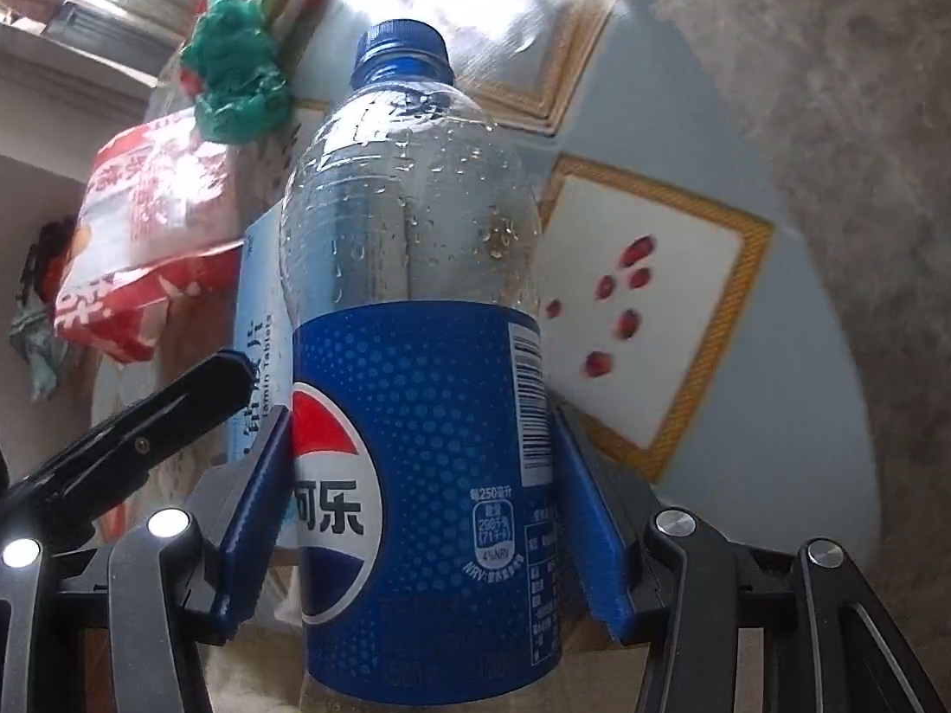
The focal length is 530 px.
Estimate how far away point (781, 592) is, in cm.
6.2
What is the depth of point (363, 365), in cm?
9.7
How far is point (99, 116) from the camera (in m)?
1.24
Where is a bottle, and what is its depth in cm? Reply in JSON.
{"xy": [424, 570], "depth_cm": 8.3}
